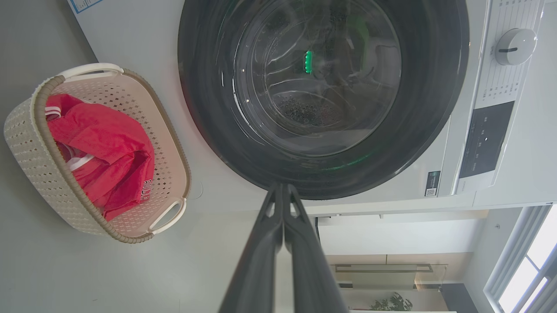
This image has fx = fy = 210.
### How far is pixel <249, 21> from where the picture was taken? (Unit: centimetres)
About 36.0 centimetres from the camera.

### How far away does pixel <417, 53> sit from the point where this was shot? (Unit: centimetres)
32.9 centimetres, roughly.

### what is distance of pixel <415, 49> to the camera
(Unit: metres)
Maybe 0.329 metres.

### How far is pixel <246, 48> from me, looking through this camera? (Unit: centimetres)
The depth is 38.8 centimetres.

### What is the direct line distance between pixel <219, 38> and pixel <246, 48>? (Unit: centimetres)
That's roughly 5.3 centimetres.

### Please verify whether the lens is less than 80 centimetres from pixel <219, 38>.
yes

